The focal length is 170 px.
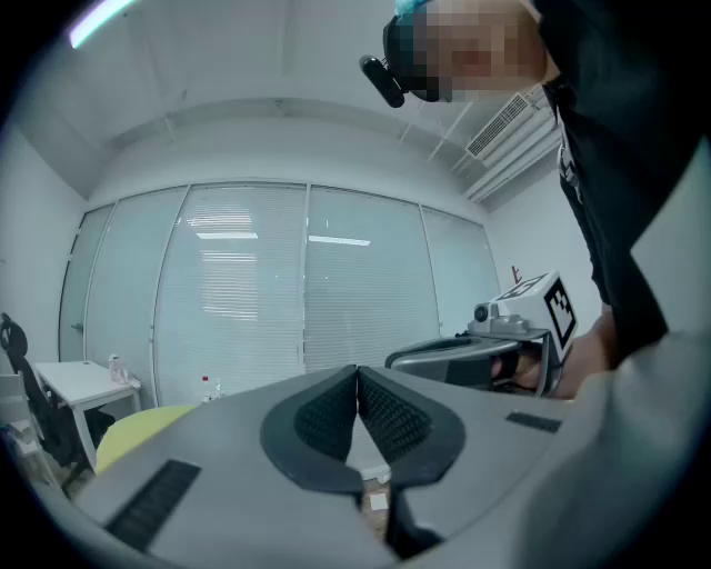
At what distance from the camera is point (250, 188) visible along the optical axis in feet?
3.863

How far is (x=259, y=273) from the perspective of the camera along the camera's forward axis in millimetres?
1054

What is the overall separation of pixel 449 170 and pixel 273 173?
2.373 meters

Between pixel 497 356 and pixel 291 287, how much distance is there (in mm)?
1130

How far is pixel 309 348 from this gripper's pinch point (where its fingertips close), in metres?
1.020

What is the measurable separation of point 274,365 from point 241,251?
81.3cm

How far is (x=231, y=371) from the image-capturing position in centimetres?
86.0

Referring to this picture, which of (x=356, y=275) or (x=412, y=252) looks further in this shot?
(x=412, y=252)

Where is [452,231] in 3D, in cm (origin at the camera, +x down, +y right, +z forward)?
(-57.9, 108.2, 167.1)

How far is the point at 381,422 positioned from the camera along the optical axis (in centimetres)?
7.6

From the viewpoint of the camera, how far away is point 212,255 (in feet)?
3.228

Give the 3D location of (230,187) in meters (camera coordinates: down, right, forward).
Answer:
(-0.833, -1.078, 1.129)

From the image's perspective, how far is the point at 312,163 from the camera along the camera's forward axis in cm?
139.2

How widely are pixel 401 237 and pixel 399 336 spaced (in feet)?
2.775

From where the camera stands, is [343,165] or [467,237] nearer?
[343,165]

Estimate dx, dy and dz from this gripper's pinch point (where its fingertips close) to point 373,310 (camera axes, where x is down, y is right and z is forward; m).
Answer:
(0.142, 0.124, 1.082)

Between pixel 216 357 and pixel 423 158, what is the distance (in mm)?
3091

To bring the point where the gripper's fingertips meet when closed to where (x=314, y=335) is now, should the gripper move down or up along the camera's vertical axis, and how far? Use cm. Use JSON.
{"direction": "down", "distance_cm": 28.1}

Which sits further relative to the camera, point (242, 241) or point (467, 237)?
point (467, 237)

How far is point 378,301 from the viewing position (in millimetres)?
1219

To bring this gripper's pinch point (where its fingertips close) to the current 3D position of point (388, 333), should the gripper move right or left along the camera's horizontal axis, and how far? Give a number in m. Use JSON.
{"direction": "right", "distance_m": 0.230}

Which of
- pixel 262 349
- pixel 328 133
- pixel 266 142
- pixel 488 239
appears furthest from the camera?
pixel 488 239

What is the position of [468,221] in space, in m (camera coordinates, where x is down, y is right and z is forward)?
(-0.788, 1.433, 1.825)

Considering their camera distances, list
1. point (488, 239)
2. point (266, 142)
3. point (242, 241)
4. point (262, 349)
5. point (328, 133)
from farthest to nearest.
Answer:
point (488, 239), point (328, 133), point (266, 142), point (242, 241), point (262, 349)

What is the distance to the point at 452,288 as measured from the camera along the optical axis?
145.4 cm

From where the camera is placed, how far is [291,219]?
1210mm

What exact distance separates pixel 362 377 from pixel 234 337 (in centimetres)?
117.2
